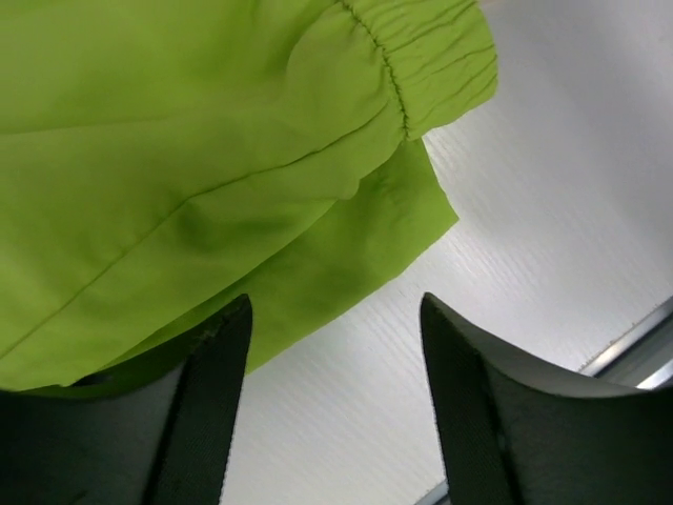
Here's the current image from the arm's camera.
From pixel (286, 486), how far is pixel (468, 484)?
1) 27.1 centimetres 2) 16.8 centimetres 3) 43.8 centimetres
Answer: 2)
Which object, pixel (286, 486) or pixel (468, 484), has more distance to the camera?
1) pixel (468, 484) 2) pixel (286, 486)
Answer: 2)
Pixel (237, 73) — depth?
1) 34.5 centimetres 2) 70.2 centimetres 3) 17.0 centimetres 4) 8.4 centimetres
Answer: 3)
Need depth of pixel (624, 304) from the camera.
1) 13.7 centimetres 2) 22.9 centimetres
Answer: 2)
